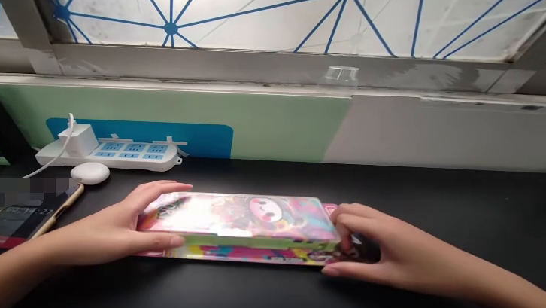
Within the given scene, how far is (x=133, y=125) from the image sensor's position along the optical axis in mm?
393

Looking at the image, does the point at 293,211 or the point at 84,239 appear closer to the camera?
the point at 84,239

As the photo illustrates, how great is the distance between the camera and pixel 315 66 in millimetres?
439

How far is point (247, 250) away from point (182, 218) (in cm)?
8.9

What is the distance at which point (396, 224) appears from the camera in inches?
11.12

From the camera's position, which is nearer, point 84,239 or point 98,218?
point 84,239

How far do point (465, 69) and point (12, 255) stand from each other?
704mm

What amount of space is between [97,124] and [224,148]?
0.811 feet

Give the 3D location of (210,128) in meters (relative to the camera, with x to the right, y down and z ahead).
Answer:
(-0.118, -0.062, 0.426)

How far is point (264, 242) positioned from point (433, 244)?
0.516 feet

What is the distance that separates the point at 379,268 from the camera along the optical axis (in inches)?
10.26

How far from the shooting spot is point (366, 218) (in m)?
0.288

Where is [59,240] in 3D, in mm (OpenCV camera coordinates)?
(-183, 101, 172)

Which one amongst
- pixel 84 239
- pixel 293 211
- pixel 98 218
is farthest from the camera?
pixel 293 211

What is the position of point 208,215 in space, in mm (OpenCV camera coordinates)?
(-77, 98, 275)

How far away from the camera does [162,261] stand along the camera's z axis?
249 millimetres

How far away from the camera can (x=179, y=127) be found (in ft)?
1.363

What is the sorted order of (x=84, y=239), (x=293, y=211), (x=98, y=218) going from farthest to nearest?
(x=293, y=211) → (x=98, y=218) → (x=84, y=239)

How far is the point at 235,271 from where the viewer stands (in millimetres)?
263

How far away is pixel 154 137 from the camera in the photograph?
416 millimetres

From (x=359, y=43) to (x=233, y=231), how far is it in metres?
0.434

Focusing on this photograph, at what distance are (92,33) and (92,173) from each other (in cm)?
30.6
